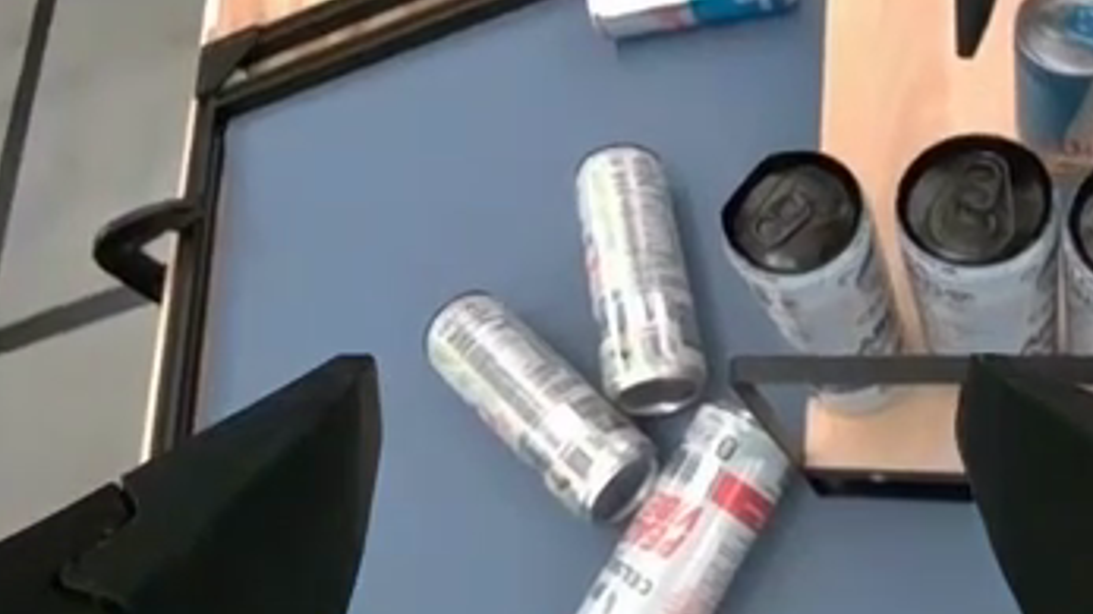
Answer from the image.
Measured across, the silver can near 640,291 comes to 5 centimetres.
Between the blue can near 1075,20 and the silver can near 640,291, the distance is 26 centimetres.
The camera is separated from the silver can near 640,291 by 57 centimetres.
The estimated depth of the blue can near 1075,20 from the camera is 42 centimetres.
